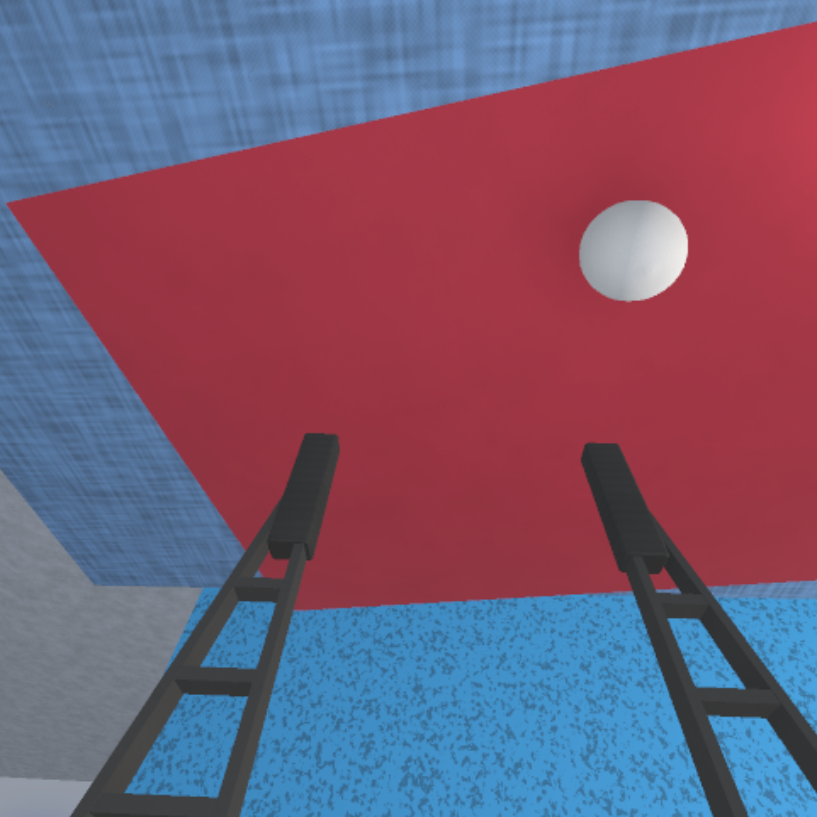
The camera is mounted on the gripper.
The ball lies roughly 10.7 centimeters from the fingertips.
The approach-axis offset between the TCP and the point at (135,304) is 11.9 centimeters.
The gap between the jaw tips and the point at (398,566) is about 28.4 centimeters.
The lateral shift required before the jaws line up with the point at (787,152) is 14.0 centimeters right.
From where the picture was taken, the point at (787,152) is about 19.3 centimeters away.
